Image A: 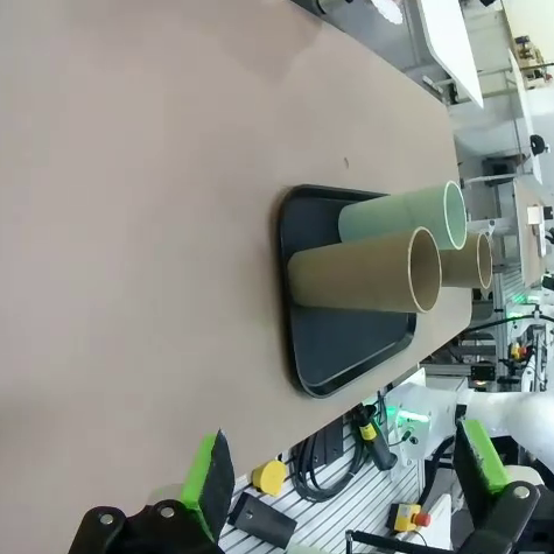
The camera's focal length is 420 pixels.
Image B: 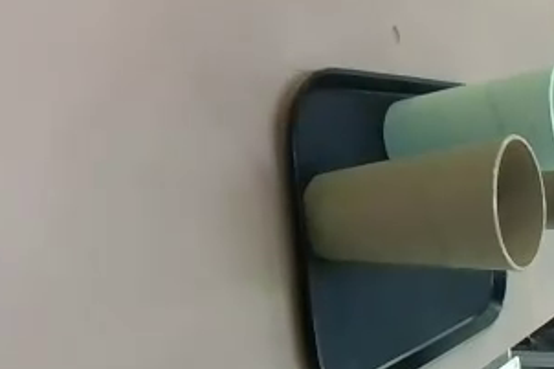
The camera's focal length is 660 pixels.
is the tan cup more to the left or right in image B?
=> Right.
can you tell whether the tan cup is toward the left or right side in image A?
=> Right.
